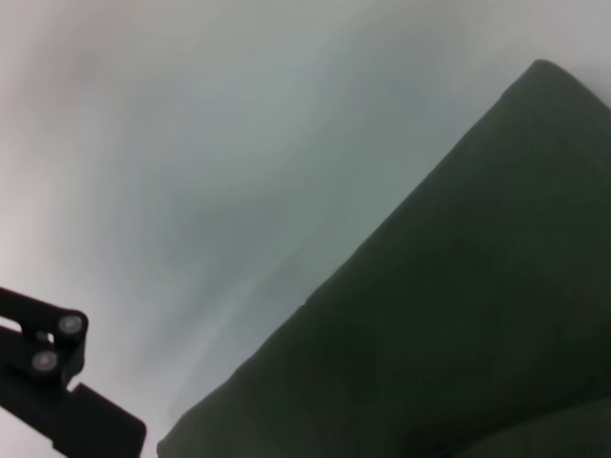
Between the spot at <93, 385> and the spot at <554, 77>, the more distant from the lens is the spot at <93, 385>.
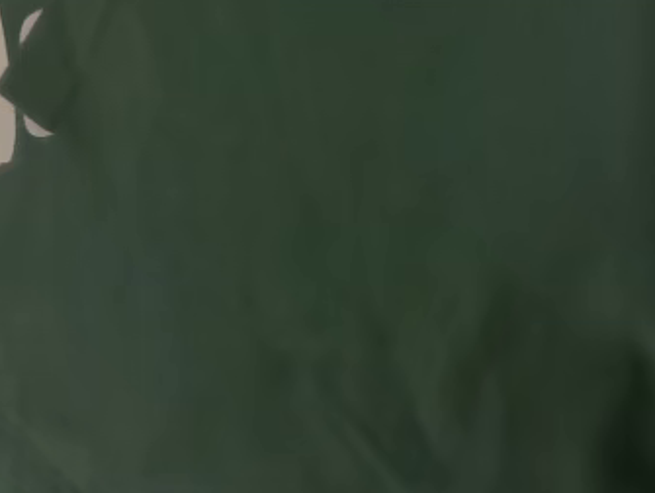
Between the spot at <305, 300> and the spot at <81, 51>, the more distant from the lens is the spot at <81, 51>.
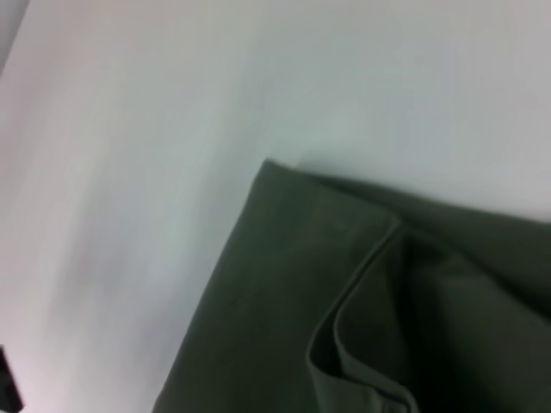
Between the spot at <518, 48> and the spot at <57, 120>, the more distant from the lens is the spot at <57, 120>.
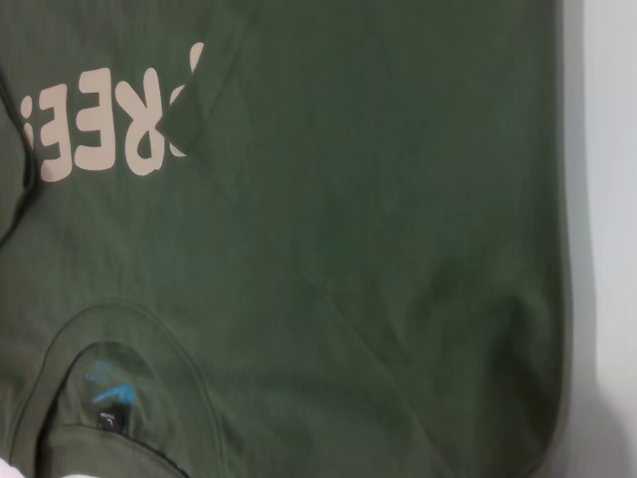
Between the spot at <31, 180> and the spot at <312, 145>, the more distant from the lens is the spot at <31, 180>.
